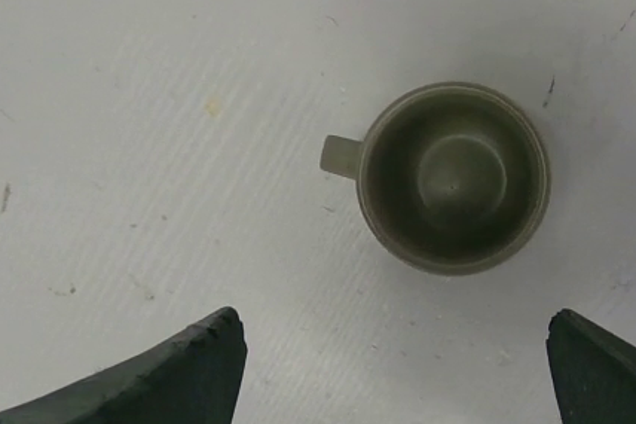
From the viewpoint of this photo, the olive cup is 24.2 centimeters away.
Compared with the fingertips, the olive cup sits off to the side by 2.2 centimeters to the right.
